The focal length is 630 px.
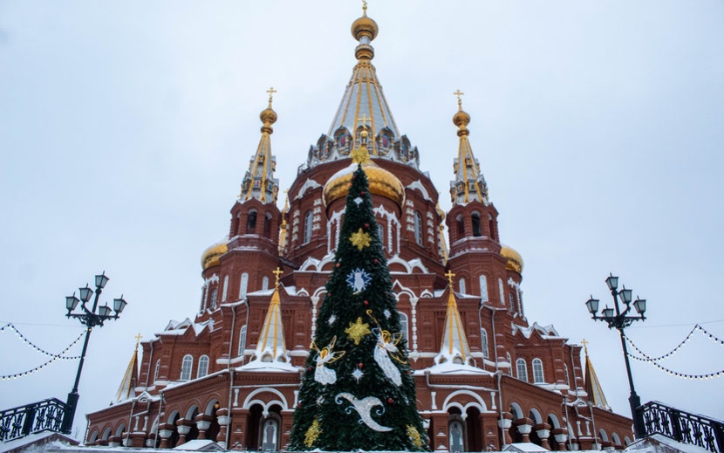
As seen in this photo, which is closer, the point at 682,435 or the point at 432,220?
the point at 682,435

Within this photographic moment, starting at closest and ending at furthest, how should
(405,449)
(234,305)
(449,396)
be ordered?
(405,449) < (449,396) < (234,305)

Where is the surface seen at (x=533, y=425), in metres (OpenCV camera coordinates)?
(6.85, 7.94, 25.02)

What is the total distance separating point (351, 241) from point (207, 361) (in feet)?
62.0

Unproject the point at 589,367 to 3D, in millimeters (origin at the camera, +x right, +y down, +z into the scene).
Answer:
(12167, 7520, 33531)

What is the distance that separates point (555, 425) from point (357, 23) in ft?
100

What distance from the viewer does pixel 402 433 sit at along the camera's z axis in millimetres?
11250

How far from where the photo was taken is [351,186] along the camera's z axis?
1395cm

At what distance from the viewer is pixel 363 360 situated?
38.5ft

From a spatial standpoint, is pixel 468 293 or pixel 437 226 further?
pixel 437 226

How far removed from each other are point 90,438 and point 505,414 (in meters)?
20.0

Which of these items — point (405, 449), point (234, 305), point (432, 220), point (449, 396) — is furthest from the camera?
point (432, 220)

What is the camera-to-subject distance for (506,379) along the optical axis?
23.5 meters

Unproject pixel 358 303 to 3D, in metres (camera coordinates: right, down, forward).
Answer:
(-0.06, 1.51, 12.32)

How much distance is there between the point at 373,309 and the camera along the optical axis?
12320 mm

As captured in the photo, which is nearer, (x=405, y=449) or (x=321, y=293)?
(x=405, y=449)

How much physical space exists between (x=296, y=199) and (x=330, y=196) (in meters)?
6.36

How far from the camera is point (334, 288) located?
12.8 m

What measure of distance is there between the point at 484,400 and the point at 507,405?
4.03 ft

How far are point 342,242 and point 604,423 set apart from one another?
23.6 m

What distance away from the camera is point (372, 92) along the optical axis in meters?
39.9

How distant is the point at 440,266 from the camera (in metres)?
33.2

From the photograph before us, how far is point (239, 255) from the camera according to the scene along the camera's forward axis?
31.1 metres
